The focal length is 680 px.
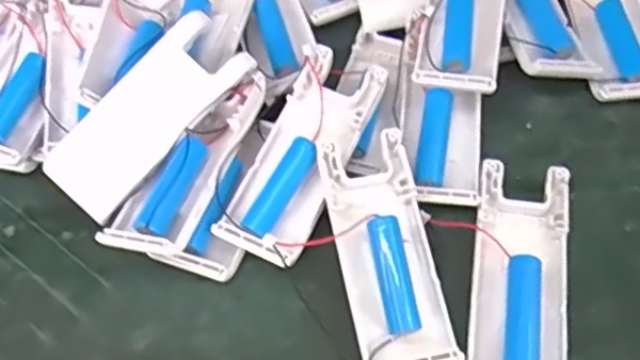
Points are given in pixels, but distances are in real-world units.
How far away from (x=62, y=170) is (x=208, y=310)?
3.66 inches

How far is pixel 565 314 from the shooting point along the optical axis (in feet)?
0.937

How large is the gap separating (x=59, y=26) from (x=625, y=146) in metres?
0.291

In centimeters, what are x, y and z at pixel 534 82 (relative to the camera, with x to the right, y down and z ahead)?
(11.0, -5.0, 34.8)

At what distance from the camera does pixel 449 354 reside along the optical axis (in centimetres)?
27.6

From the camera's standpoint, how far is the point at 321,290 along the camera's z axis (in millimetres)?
298

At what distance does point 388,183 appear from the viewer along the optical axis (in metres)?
0.304

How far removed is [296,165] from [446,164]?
2.86 inches

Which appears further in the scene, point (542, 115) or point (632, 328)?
point (542, 115)

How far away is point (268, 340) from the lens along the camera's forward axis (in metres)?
0.290

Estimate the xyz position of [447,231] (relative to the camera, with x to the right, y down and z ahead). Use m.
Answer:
(0.058, 0.024, 0.310)

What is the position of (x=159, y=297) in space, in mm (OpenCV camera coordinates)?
(-72, 53, 305)

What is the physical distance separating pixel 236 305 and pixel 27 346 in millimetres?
92

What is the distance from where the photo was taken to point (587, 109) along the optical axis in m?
0.342

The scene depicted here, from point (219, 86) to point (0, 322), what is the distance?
0.143 m

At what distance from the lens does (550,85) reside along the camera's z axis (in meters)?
0.348

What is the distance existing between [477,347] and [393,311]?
0.038 meters

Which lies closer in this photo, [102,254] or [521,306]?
[521,306]

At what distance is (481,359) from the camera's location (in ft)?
0.904

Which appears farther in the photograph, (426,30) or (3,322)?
(426,30)

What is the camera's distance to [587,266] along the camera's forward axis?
29.8 cm
